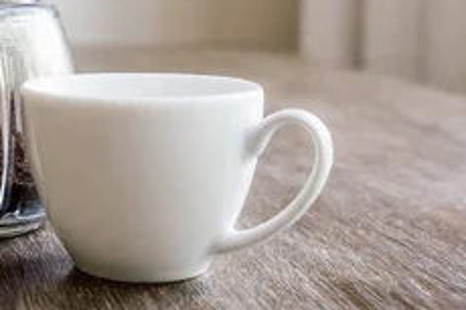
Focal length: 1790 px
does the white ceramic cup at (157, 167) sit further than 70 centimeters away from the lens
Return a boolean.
false
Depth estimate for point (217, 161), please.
I'd estimate 52.0 centimeters.
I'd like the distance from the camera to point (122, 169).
51.7 centimeters from the camera.
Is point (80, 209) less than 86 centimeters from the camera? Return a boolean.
true
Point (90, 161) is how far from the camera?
52.0 centimeters or so.
